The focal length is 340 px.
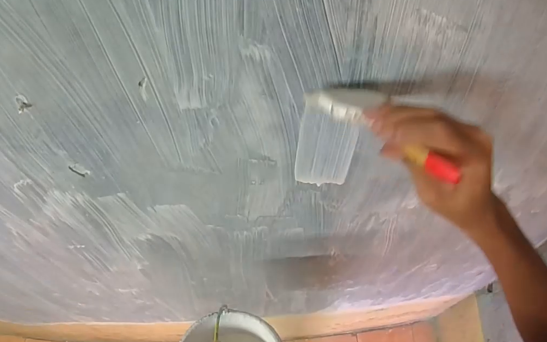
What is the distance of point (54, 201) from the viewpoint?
424mm

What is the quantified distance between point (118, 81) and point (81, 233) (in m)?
0.337

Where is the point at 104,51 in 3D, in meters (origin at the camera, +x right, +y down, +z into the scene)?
(-0.148, -0.115, 0.264)

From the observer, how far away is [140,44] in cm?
26.8

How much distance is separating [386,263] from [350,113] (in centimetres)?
58.4

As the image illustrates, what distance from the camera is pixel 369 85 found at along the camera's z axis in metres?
0.336

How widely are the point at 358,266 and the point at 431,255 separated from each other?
202mm

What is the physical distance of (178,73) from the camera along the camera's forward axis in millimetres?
301

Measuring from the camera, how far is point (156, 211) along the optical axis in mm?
479

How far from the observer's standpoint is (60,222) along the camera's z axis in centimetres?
47.0

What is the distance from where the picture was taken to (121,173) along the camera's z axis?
0.402m

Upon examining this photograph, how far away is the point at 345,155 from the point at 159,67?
9.78 inches

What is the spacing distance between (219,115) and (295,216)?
24.3 cm

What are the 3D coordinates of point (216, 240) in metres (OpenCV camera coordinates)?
(-0.100, 0.123, 0.576)

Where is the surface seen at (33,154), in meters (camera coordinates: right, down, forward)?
(-0.294, -0.033, 0.340)

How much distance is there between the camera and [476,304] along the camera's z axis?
1177mm

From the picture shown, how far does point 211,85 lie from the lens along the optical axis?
31.8cm
